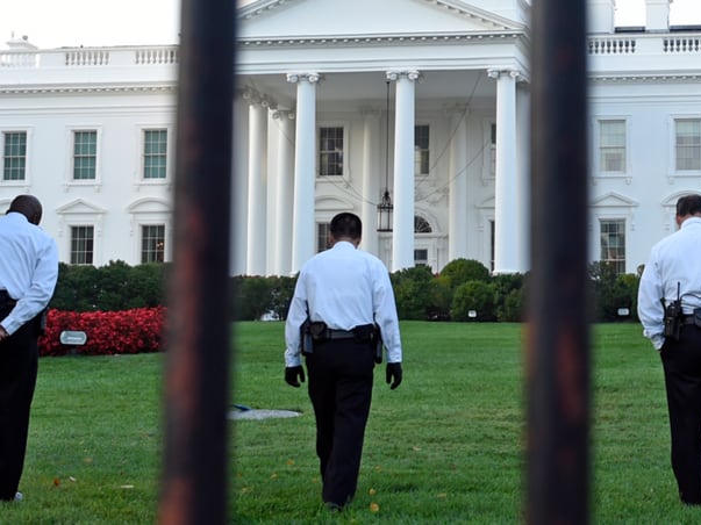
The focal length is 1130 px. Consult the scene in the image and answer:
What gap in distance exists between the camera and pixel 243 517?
6.63m

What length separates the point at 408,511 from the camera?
6.77 m

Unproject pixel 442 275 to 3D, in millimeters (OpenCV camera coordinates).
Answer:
(2738, 398, 33579)

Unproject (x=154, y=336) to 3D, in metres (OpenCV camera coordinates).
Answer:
(-3.77, 1.42, 21.72)

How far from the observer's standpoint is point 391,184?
41.3 metres

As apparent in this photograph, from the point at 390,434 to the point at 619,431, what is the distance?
7.42ft

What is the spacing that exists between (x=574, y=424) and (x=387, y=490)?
23.0 feet

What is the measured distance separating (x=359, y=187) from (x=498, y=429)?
101ft

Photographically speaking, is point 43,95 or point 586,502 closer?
point 586,502

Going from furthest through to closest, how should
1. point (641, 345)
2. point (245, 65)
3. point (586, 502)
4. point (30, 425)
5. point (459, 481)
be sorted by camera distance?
point (245, 65)
point (641, 345)
point (30, 425)
point (459, 481)
point (586, 502)

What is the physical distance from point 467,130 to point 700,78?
831 cm

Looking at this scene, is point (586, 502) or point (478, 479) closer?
point (586, 502)

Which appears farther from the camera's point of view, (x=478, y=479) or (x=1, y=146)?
(x=1, y=146)

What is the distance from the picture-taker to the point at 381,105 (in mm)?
41829

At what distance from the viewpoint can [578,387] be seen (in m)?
0.81

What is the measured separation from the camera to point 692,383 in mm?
6689

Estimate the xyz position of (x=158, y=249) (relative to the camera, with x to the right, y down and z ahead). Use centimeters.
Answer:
(-711, -50, 4199)

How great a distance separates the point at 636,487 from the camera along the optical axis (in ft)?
25.1

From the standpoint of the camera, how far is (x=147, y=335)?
21.6m

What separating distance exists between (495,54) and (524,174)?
120ft

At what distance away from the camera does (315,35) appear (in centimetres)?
3744

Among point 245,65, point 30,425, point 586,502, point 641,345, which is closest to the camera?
point 586,502

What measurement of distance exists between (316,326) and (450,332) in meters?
19.4
